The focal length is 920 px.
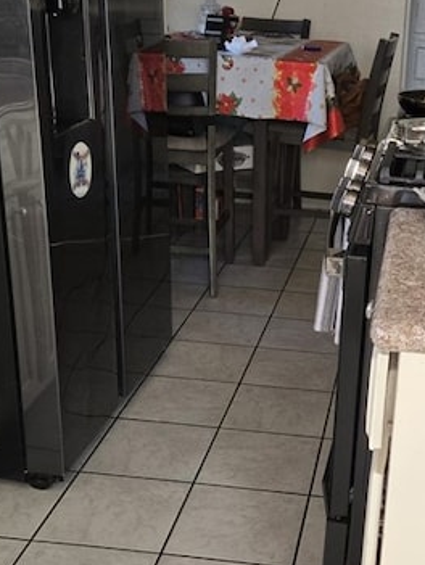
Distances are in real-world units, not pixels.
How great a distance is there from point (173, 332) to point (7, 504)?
1.14m

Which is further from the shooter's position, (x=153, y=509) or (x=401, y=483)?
(x=153, y=509)

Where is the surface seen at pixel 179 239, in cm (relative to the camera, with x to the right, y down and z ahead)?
(-14, -20, 427)

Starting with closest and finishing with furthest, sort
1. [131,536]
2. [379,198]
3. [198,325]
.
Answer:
[379,198]
[131,536]
[198,325]

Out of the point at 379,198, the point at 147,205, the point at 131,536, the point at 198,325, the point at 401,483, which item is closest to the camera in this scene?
the point at 401,483

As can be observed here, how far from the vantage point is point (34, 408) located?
2343mm

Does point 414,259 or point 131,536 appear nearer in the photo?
point 414,259

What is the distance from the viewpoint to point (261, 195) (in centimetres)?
393

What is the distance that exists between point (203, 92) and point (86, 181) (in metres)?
1.26

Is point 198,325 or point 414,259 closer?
point 414,259

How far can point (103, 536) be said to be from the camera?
2210 mm

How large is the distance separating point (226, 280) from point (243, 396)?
3.50 ft

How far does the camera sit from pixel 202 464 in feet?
8.21

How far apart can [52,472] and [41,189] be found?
0.72 metres

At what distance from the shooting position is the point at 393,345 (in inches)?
43.9

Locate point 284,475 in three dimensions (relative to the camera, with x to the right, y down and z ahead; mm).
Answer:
(192, 517, 2446)

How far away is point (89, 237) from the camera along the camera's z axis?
8.07 feet

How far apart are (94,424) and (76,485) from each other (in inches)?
8.4

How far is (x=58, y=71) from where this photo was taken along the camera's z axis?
7.43ft

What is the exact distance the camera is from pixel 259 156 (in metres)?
3.85

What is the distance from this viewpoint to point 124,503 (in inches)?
92.1

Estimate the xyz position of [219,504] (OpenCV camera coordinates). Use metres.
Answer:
(0.02, 0.56, 2.32)

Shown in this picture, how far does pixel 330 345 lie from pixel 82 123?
4.26 ft
